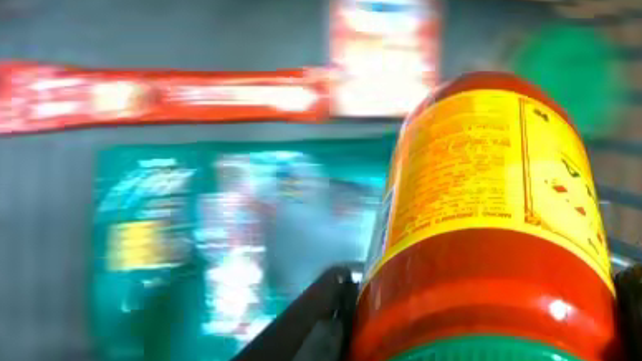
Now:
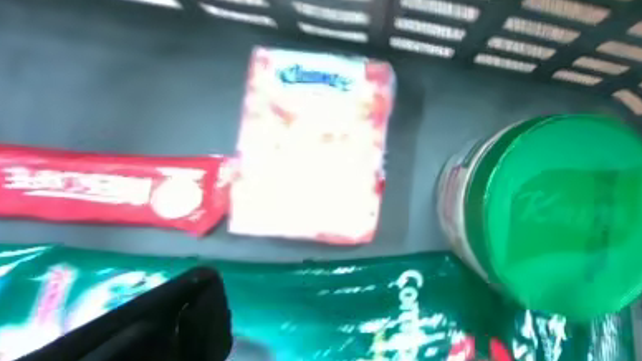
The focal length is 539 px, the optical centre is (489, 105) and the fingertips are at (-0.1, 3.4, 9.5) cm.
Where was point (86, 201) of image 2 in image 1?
[228, 105]
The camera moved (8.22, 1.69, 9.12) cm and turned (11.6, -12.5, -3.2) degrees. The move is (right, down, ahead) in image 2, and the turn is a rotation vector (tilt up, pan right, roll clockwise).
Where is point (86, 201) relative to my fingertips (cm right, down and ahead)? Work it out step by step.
In image 1: (228, 105)
Lens distortion: small
With the camera's turn undone = (228, 105) rotated by (-11.6, 12.5, 3.2) degrees = (356, 201)
Shift in x = 356 - 86 = 270 px
Pixels from centre = 356 - 489 = -133 px
Depth = (focal length × move right - pixels from centre × move ahead) / shift = (539 × 8.22 - (-133) × 9.12) / 270 = (4430.58 - (-1212.96)) / 270 = 5643.54 / 270 = 20.9 cm
Right of the camera ≈ -15.8 cm
Down from the camera ≈ 3.7 cm
From the fingertips = (right, down, depth) - fingertips = (-15.8, 3.7, 20.9) - (-0.1, 3.4, 9.5) = (-15.7, 0.3, 11.4) cm
Would closing now pinch that exact spot? no
